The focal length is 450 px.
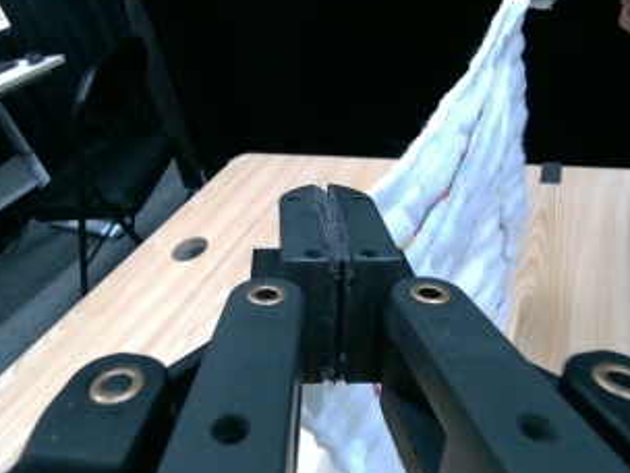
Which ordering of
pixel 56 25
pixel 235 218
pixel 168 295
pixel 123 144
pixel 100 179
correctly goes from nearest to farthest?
pixel 168 295 → pixel 235 218 → pixel 100 179 → pixel 123 144 → pixel 56 25

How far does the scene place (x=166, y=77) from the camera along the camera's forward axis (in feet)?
4.764

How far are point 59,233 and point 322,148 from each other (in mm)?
1402

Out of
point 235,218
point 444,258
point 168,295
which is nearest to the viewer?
point 444,258

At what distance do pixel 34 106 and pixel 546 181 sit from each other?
83.91 inches

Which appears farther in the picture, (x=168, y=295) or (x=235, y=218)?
(x=235, y=218)

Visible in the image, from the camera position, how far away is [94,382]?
0.197ft

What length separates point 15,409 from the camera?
1.405ft

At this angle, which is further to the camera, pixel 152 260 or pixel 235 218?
pixel 235 218

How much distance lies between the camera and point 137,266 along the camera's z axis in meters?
0.582

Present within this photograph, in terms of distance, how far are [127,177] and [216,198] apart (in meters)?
0.803

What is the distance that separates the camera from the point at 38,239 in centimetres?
205.3

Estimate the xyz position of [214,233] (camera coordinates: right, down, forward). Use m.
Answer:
(-0.137, -0.004, 0.606)

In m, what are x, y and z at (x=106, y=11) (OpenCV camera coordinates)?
(-0.872, -0.941, 1.830)

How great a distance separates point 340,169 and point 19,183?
179.9 centimetres

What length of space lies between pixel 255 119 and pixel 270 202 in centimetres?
90.5

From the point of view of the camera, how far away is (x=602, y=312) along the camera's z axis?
391mm

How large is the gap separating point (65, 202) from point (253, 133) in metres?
0.626

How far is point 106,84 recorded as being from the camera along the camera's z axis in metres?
1.189

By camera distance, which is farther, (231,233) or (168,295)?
(231,233)

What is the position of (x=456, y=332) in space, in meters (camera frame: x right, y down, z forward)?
(0.021, 0.014, 0.068)

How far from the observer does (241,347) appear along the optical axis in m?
0.065

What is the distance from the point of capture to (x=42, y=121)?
6.500 feet
